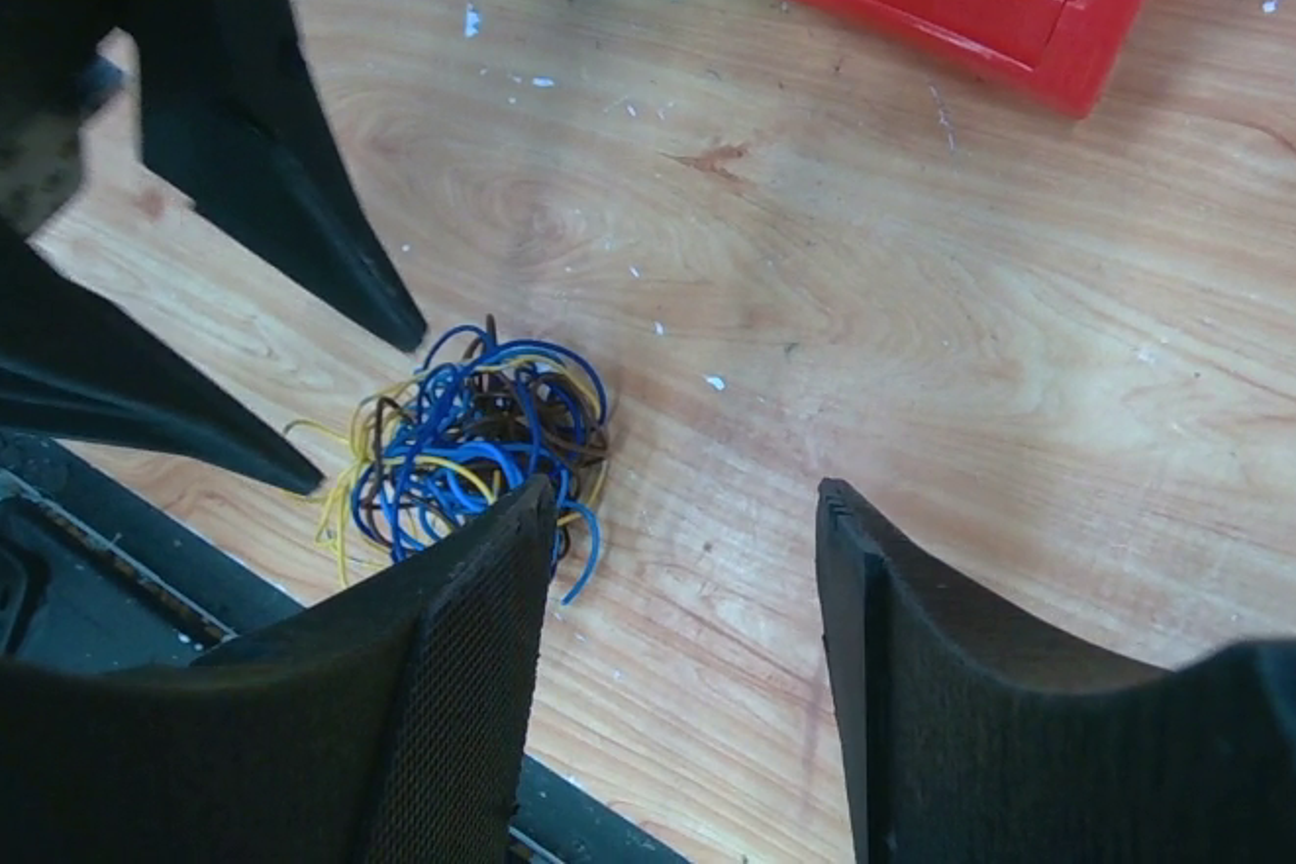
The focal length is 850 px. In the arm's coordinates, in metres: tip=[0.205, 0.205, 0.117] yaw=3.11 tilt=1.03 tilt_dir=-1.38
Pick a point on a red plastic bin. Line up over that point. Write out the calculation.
Red plastic bin: at (1020, 2)
Going straight down, the gripper lands at: (829, 496)
Offset right in the image ≈ 0.059 m
Offset up in the image ≈ 0.115 m
Image right, in the arm's axes = (cos(yaw), sin(yaw)) = (cos(3.11), sin(3.11)) = (-1.000, 0.032)
Image up, in the arm's axes = (-sin(yaw), cos(yaw)) = (-0.032, -1.000)
Move = offset right × image right + offset up × image up = 0.059 × (-1.000, 0.032) + 0.115 × (-0.032, -1.000) = (-0.063, -0.113) m
Target = tip + move = (0.205, 0.205) + (-0.063, -0.113) = (0.142, 0.092) m
Distance to move = √((-0.063)² + (-0.113)²) = 0.129 m
Lined up already (within 0.02 m)? 0.129 ≥ 0.02, so no
